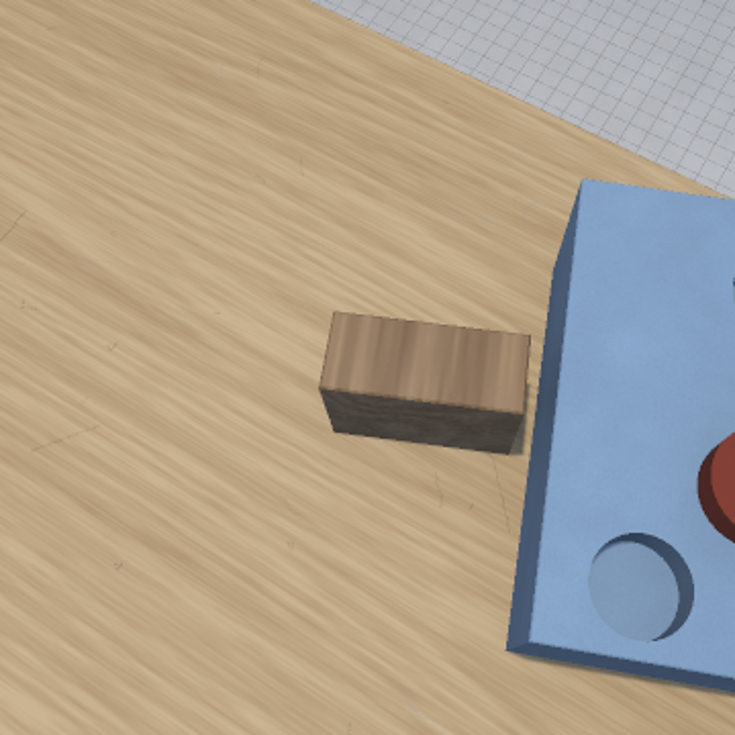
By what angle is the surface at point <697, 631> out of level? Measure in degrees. 1°
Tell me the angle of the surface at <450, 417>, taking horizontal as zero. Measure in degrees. 90°
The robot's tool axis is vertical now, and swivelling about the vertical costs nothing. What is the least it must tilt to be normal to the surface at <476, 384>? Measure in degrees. 0°
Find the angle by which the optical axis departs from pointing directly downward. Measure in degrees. 22°
